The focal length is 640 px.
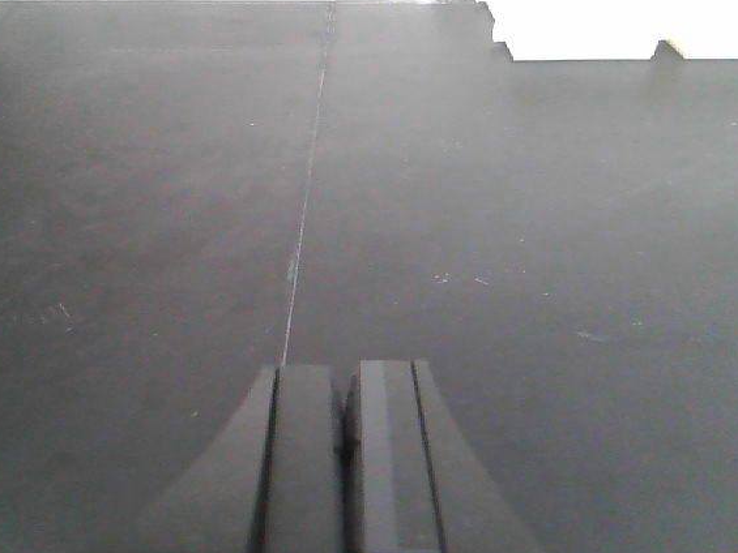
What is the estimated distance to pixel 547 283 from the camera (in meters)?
0.349

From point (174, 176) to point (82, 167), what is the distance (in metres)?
0.068

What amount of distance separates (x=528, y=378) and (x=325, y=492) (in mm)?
226

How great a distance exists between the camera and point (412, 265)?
0.360 meters

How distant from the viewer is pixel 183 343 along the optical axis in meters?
0.309

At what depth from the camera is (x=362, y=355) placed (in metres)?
0.306

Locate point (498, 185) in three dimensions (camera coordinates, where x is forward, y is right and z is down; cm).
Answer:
(42.6, 8.5, -6.0)

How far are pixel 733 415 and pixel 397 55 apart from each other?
1.467ft

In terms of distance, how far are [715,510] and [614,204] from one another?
211 millimetres

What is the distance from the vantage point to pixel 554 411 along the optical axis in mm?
283

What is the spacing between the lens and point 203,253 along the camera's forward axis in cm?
36.6

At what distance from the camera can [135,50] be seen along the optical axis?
623mm

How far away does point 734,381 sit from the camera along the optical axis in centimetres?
29.7

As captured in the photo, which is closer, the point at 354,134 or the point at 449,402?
the point at 449,402

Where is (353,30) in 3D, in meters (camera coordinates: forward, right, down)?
(0.669, -0.016, -0.260)

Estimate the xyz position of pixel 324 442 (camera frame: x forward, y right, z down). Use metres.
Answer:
(0.094, -0.006, 0.024)

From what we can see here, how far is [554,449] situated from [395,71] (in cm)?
41.1

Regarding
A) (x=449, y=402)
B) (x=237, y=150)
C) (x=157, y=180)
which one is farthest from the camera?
(x=237, y=150)

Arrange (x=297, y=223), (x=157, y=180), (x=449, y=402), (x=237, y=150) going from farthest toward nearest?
(x=237, y=150), (x=157, y=180), (x=297, y=223), (x=449, y=402)

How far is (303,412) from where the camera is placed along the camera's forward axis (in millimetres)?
100

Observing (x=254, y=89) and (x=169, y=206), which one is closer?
(x=169, y=206)

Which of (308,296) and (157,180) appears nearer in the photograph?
(308,296)

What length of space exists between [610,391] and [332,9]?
1.904 feet
